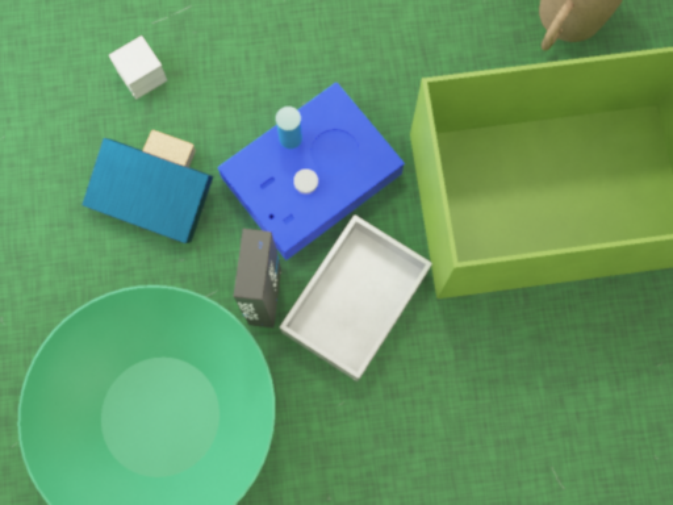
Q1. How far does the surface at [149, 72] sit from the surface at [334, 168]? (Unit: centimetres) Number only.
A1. 24.0

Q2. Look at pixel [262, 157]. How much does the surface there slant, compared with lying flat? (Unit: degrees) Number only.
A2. 0

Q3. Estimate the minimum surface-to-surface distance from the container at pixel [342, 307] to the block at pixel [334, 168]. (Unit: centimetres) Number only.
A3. 1.4

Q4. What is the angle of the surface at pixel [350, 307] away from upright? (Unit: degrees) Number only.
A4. 90

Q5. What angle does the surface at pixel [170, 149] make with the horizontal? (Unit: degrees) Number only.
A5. 0

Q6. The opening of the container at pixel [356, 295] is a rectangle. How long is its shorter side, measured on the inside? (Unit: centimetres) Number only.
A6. 9.1

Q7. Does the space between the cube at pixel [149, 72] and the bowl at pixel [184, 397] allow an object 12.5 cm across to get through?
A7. yes

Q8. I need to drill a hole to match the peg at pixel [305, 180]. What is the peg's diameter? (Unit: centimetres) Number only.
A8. 2.6

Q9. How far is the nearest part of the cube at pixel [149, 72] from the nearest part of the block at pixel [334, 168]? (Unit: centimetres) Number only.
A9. 13.8

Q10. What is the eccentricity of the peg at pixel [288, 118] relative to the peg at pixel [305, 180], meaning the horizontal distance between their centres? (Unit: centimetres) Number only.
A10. 5.6

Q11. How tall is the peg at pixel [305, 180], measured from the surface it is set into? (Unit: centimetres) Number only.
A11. 0.9

